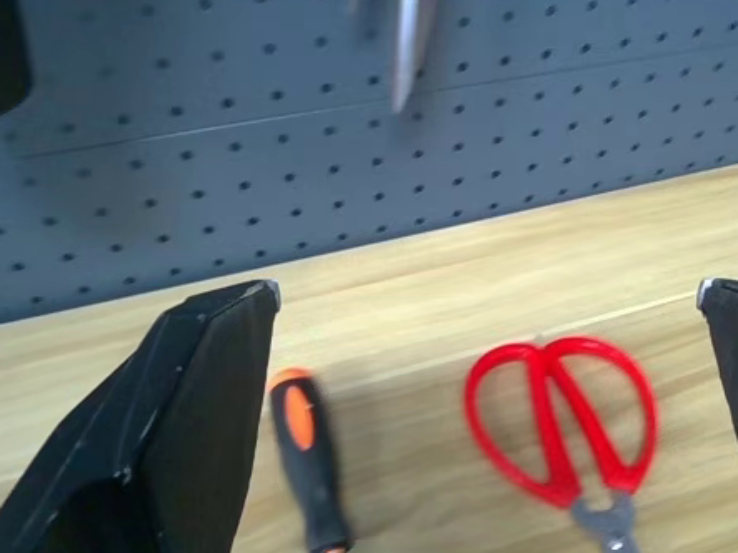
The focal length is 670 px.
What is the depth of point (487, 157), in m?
0.387
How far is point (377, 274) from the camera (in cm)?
37.7
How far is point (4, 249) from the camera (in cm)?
32.6
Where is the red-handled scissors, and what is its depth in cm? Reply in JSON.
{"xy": [610, 525], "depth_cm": 26.9}
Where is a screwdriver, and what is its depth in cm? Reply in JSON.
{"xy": [302, 425], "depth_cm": 28.6}
